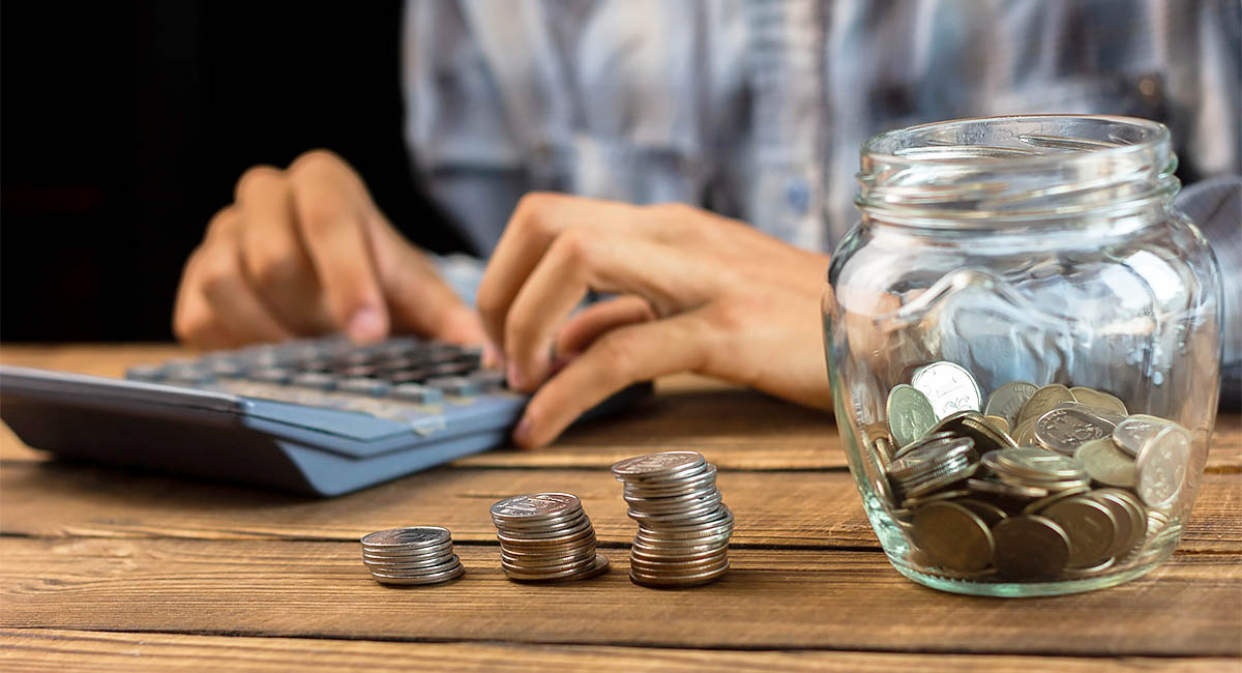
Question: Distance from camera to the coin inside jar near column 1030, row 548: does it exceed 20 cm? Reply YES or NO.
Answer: YES

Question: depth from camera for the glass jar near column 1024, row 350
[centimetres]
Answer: 49 cm

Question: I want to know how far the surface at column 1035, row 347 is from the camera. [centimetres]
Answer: 49 cm

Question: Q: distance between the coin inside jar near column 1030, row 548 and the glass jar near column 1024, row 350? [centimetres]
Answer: 7 cm

